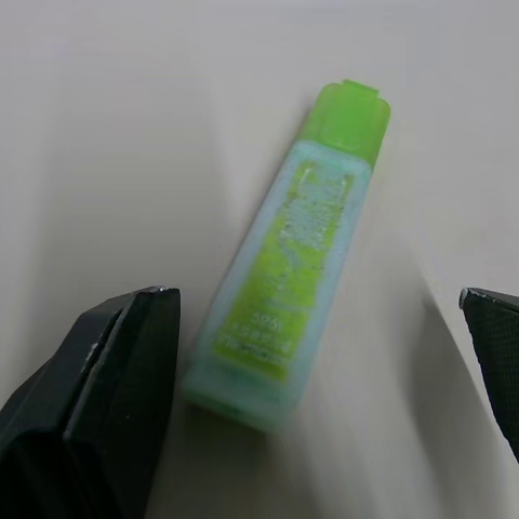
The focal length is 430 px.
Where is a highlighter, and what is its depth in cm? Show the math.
Pixel: (294, 275)
Edges: (248, 233), (342, 268)
Size in the image = √((342 − 248)² + (268 − 233)²) = 100 px
Real size ≈ 2.5 cm
Depth = focal length × real size ÷ size in the image = 430 × 2.5 ÷ 100 = 10.8 cm
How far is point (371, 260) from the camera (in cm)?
11.8
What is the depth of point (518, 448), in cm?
7.8
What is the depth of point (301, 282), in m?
0.10
